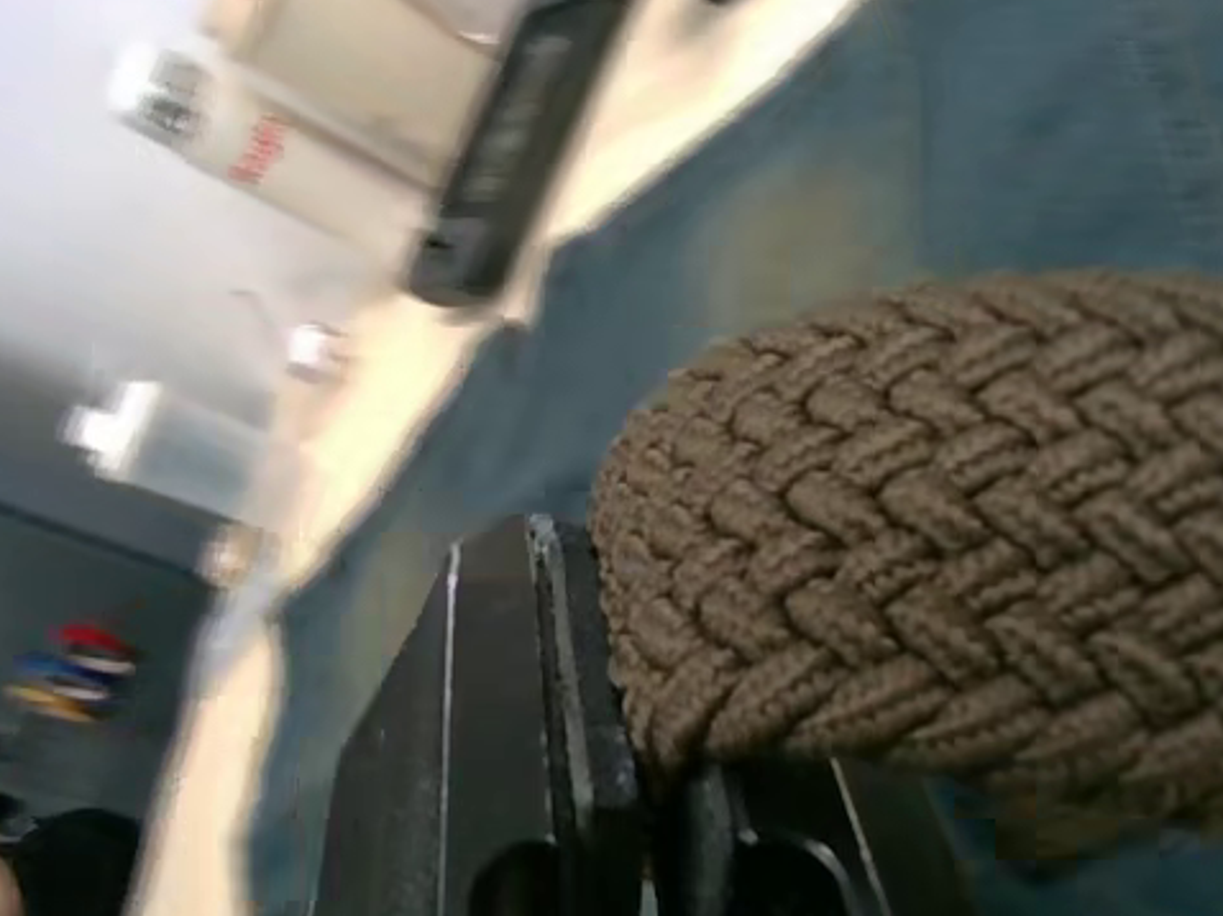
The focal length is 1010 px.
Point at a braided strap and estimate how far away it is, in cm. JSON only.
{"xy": [1009, 533], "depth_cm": 5.6}
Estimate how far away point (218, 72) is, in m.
0.694
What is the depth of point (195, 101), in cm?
68.3
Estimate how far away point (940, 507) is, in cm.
5.7
